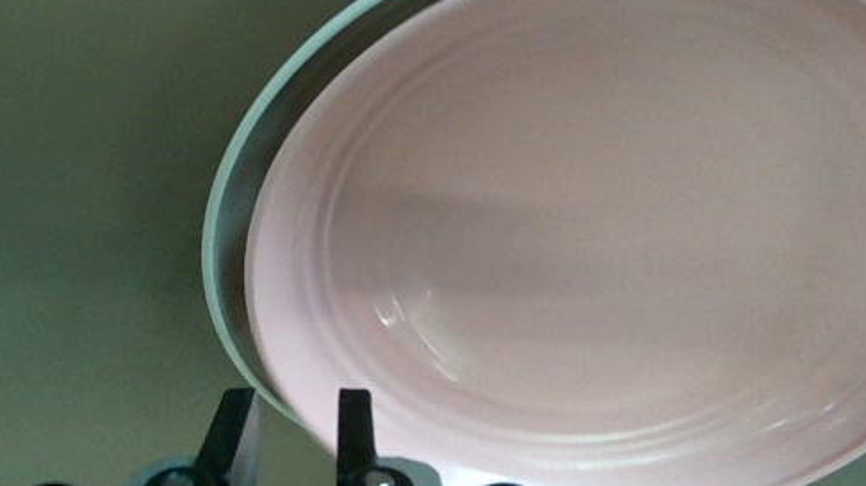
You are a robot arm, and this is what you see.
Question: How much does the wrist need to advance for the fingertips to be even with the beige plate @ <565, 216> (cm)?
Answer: 6.4

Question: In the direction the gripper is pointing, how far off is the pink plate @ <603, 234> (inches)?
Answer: 2.7

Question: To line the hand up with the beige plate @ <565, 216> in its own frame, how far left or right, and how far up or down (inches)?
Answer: right by 3.3, up by 1.6

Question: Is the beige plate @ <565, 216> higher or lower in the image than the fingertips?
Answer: higher

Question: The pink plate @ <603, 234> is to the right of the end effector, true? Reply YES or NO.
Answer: YES

